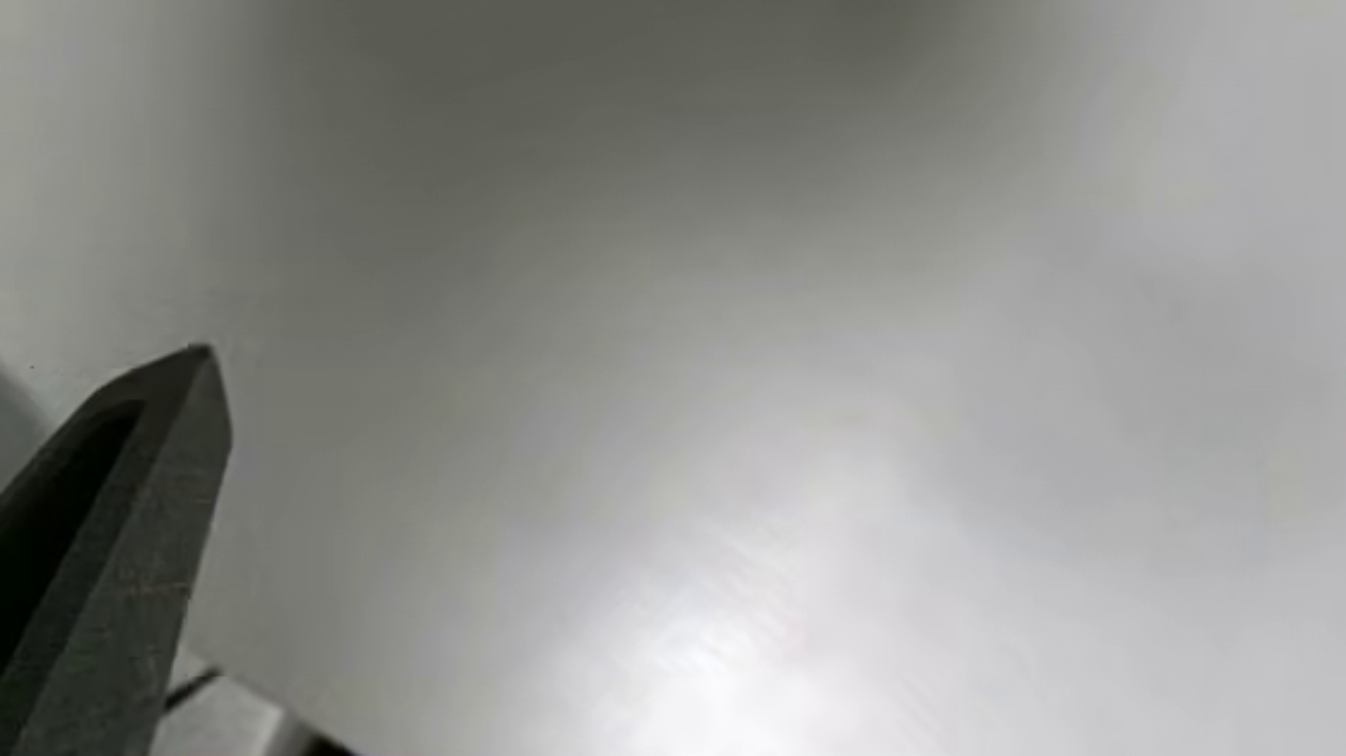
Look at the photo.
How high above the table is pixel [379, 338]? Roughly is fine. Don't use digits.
zero millimetres
